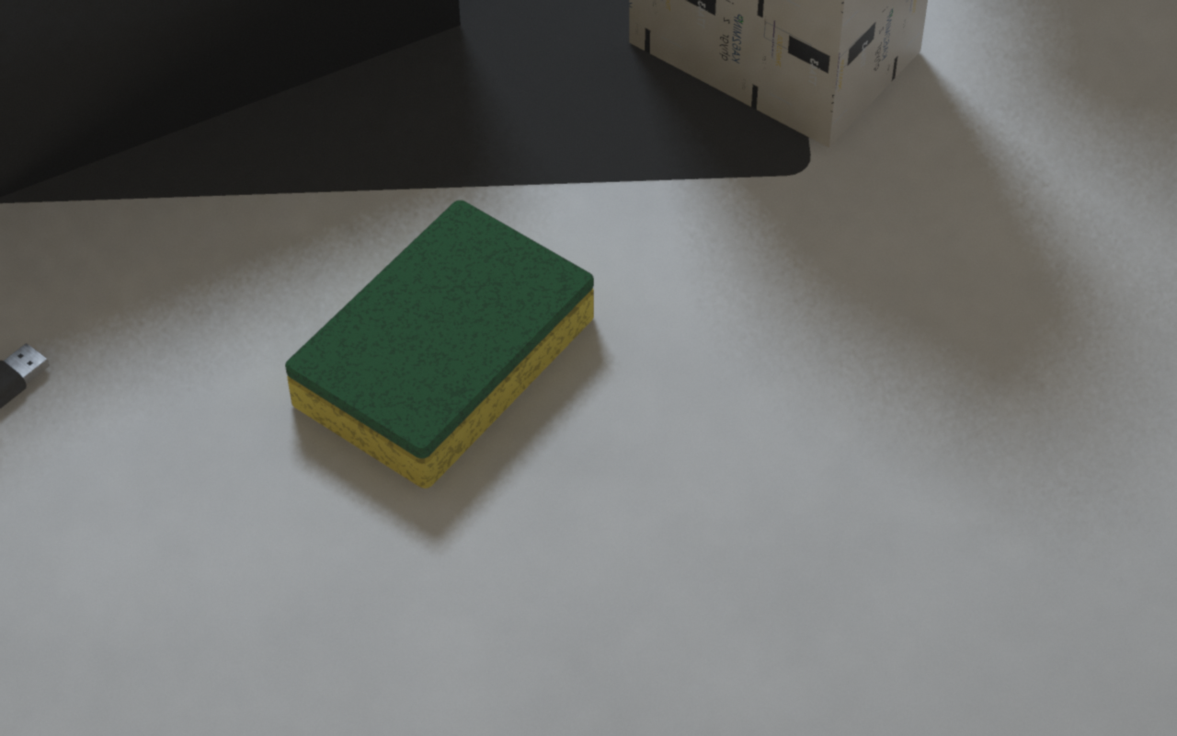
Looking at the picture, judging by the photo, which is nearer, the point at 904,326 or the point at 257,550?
the point at 257,550

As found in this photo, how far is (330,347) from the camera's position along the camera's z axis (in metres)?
0.889

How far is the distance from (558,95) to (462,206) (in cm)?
9.4

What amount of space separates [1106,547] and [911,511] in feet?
0.227

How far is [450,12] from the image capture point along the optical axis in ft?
3.340

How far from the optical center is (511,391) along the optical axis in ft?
2.941

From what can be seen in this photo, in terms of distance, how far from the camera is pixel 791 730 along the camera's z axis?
2.688ft

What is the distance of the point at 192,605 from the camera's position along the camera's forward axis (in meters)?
0.851

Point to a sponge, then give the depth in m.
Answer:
[440, 342], 0.890 m

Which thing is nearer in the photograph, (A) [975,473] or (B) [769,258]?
(A) [975,473]

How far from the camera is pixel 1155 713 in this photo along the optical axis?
82.2 centimetres

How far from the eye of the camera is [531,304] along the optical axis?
2.955 feet

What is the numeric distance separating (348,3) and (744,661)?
1.068 ft

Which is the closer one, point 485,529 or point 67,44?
point 485,529

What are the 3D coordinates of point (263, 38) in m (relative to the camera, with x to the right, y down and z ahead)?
(-0.130, -0.132, 0.976)

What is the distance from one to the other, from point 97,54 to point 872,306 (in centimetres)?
31.2

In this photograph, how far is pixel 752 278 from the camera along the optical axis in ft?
3.086

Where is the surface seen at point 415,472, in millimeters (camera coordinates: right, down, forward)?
(-62, 37, 873)
